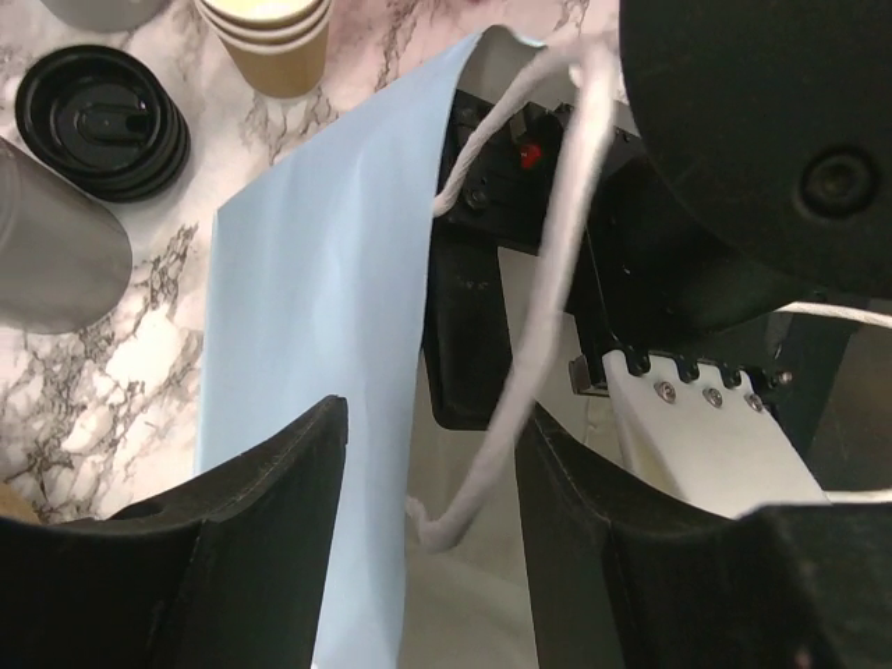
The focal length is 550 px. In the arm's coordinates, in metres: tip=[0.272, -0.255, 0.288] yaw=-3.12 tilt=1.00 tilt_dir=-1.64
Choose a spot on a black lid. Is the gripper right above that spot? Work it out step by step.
Black lid: at (98, 117)
Going straight down, the gripper lands at: (426, 409)
Gap right in the picture ≈ -0.201 m
Gap up in the picture ≈ 0.192 m
Picture right, in the arm's axes = (cos(yaw), sin(yaw)) = (cos(-3.12), sin(-3.12)) = (-1.000, -0.022)
Picture up, in the arm's axes = (-sin(yaw), cos(yaw)) = (0.022, -1.000)
Move = gap right × picture right + gap up × picture up = -0.201 × (-1.000, -0.022) + 0.192 × (0.022, -1.000) = (0.205, -0.188) m
Target = tip + move = (0.272, -0.255) + (0.205, -0.188) = (0.477, -0.443) m
Length of the move = √(0.205² + (-0.188)²) = 0.278 m
Lined up (within 0.02 m)? 0.278 ≥ 0.02, so no
